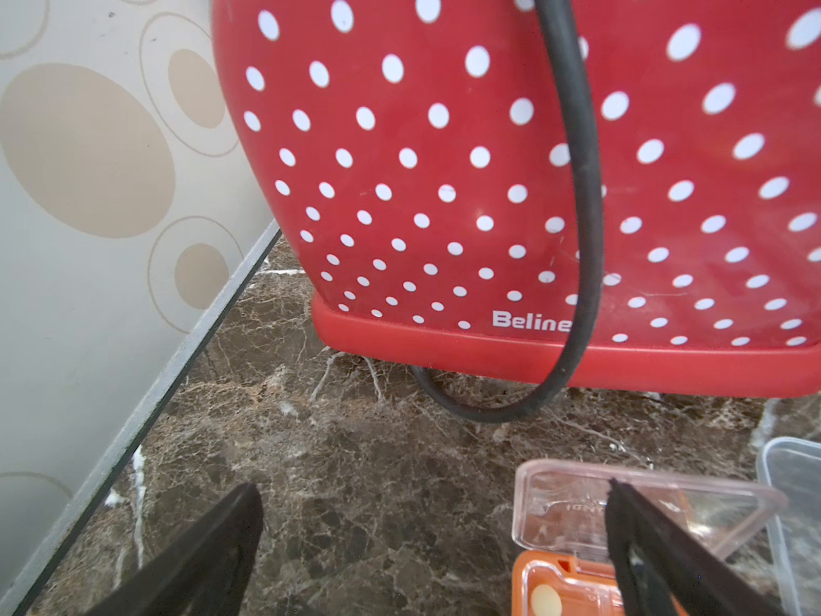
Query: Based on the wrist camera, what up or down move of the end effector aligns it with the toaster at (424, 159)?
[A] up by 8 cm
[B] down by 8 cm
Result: [A] up by 8 cm
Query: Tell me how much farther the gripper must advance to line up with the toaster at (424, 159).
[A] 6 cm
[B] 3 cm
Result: [A] 6 cm
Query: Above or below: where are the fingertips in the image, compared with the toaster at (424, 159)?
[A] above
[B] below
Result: [B] below
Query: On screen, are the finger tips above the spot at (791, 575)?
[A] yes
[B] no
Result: [A] yes
